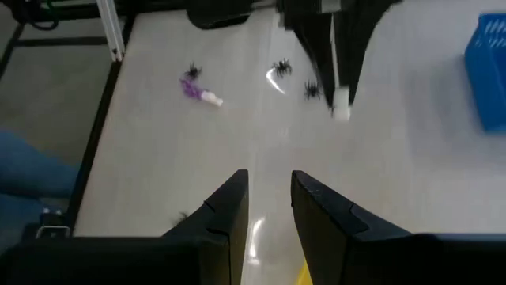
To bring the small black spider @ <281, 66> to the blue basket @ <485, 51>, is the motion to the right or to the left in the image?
Right
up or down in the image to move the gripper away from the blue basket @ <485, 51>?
Down
